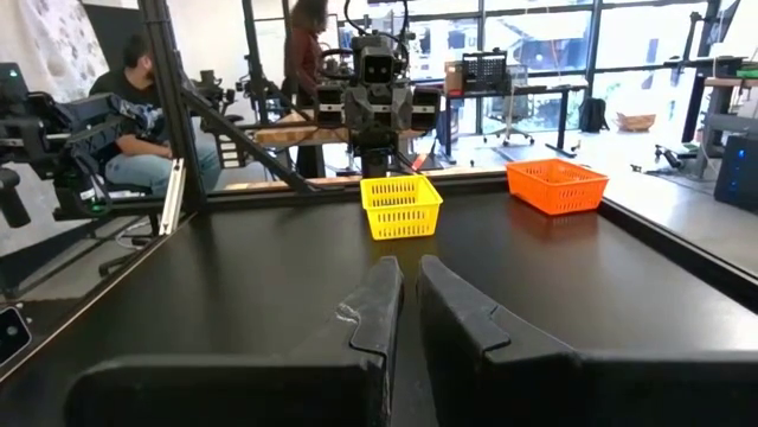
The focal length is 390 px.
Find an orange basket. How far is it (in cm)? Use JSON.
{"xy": [557, 185], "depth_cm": 60.5}
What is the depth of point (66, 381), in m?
0.330
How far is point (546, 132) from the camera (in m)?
3.862
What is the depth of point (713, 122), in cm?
311.4
